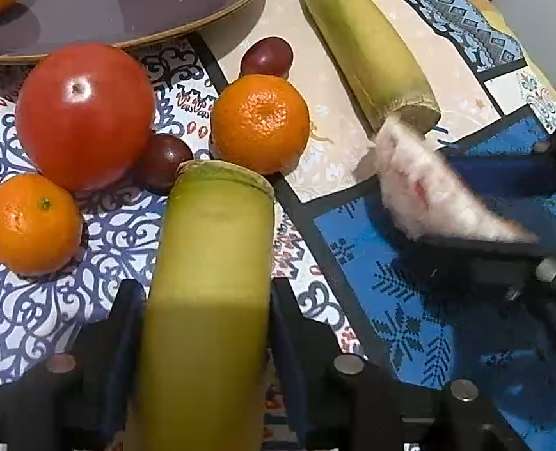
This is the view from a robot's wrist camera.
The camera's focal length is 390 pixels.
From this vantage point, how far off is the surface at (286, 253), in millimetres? 137
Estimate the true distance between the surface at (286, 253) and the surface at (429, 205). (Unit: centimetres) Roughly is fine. 5
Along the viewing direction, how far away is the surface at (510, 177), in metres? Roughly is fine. 0.14
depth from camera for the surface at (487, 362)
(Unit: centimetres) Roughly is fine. 14
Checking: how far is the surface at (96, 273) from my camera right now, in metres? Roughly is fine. 0.12
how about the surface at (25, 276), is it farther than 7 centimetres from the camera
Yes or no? Yes
